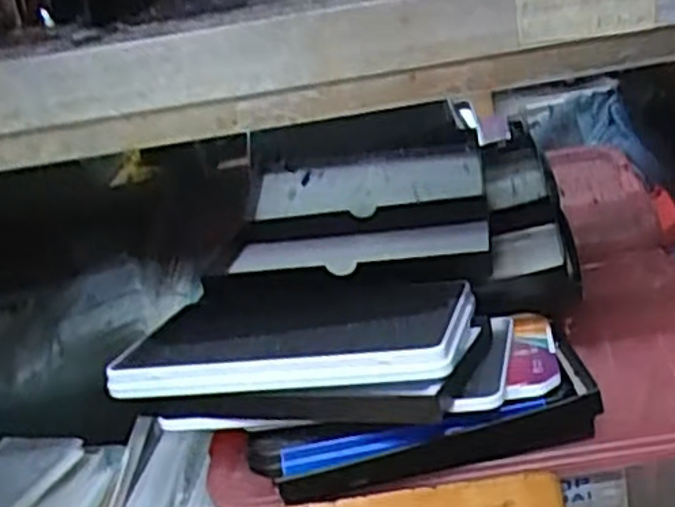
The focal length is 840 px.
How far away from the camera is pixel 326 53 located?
30.2 centimetres

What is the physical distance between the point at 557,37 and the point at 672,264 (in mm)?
328

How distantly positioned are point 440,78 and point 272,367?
0.578 ft

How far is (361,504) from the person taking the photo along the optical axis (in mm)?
401

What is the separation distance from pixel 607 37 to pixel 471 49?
0.158ft

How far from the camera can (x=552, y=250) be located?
545mm

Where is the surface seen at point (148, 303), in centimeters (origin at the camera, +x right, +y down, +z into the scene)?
(-15.7, 4.4, 74.6)

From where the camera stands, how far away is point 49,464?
23.39 inches

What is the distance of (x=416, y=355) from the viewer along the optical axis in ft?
1.29

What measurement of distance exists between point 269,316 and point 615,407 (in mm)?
204

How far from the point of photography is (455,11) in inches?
11.26

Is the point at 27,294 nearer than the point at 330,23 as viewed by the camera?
No

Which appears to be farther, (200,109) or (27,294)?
(27,294)

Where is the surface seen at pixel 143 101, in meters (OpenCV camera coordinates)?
(-0.068, -0.054, 0.320)

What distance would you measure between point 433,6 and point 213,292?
0.886ft

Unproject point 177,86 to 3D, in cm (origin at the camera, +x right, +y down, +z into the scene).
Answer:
(-5.6, -5.9, 31.6)

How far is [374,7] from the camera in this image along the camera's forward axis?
28.9 cm

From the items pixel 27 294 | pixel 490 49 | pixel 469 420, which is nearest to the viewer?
pixel 490 49

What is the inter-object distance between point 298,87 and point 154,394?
19.5 centimetres

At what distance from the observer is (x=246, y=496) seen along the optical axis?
1.540 feet

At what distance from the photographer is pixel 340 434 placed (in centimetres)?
41.7

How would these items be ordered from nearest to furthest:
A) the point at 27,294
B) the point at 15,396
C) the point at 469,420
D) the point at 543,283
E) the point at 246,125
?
the point at 246,125, the point at 469,420, the point at 543,283, the point at 15,396, the point at 27,294
